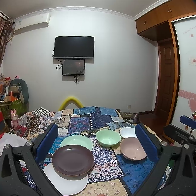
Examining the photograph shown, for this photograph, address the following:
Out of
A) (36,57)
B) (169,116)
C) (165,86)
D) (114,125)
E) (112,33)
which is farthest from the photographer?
(165,86)

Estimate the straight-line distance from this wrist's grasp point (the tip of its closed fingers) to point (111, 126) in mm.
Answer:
669

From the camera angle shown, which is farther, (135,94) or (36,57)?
(135,94)

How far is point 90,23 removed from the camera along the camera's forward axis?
1428mm

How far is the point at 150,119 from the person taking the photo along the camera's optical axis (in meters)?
2.040

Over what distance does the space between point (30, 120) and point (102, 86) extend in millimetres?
1376

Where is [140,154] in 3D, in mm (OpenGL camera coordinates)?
(221, -295, -381)

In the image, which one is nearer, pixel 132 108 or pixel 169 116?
pixel 169 116

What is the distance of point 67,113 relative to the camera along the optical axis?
989mm

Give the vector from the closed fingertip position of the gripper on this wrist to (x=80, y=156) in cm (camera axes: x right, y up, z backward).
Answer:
(-8.3, -24.4, -24.3)

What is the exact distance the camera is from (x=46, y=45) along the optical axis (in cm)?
135.1

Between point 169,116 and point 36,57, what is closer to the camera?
point 169,116

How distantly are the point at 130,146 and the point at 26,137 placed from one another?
0.840 m

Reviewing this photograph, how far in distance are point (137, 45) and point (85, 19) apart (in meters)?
1.279

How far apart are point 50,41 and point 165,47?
2.607m

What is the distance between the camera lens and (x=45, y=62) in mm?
1429

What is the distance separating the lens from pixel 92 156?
367 millimetres

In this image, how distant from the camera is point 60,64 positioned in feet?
4.954

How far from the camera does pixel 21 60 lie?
1259 millimetres

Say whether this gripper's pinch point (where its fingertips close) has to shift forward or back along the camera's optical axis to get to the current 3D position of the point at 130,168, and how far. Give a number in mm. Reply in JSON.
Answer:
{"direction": "forward", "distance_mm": 175}

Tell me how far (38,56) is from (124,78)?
178.6 cm

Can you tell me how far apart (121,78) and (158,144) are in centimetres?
190.7

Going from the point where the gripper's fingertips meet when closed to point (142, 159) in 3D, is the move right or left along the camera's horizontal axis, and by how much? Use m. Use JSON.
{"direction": "right", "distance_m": 0.227}

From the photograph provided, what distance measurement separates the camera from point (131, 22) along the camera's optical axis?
1589 millimetres

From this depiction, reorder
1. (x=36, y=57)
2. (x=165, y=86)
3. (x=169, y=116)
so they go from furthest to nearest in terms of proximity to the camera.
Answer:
(x=165, y=86) → (x=36, y=57) → (x=169, y=116)

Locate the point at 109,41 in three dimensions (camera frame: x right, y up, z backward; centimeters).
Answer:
(23.2, 113.0, -161.5)

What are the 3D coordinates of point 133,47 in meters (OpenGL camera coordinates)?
(0.796, 1.137, -1.759)
